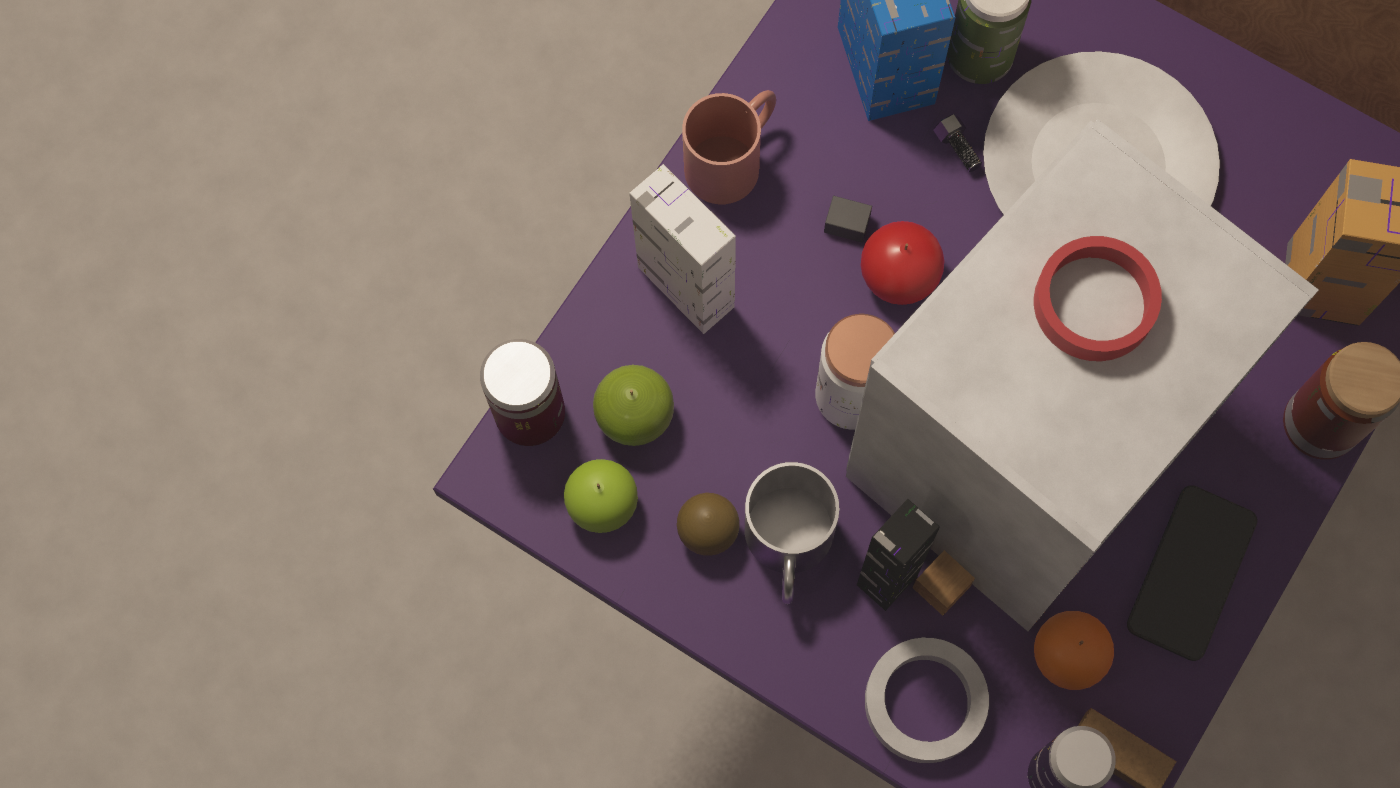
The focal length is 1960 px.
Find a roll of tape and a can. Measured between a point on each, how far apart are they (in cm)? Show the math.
Roll of tape: pixel (948, 659), depth ≈ 172.9 cm
Can: pixel (523, 392), depth ≈ 170.3 cm
Gap in the image plane ≈ 44.1 cm
Depth gap = 172.9 - 170.3 = 2.6 cm
Distance = √(gap in the image plane² + depth gap²) = √(44.1² + 2.6²) = 44.2 cm
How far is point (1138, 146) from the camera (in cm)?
189.4
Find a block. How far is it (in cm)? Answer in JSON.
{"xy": [847, 219], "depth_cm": 185.2}
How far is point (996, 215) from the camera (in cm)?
187.8
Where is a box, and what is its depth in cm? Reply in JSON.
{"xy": [1131, 753], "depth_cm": 170.1}
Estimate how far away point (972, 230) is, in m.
1.874
